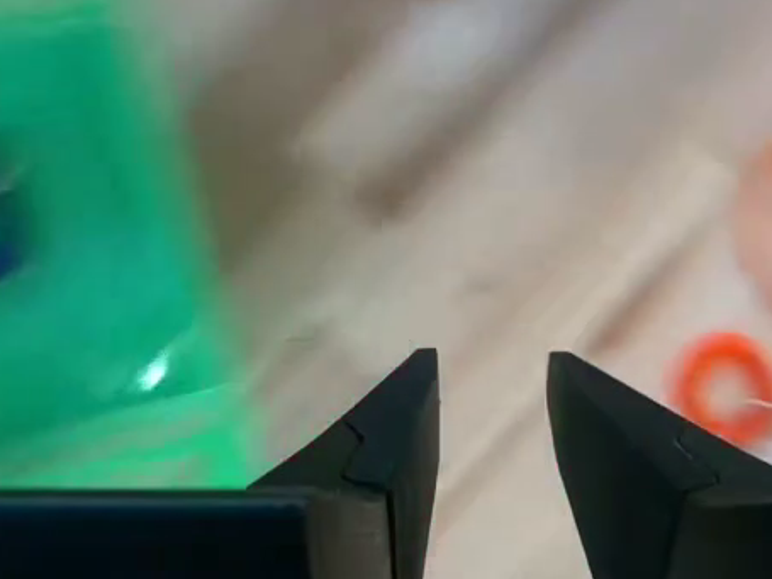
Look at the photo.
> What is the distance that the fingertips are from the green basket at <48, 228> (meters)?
About 0.150 m from the green basket at <48, 228>.
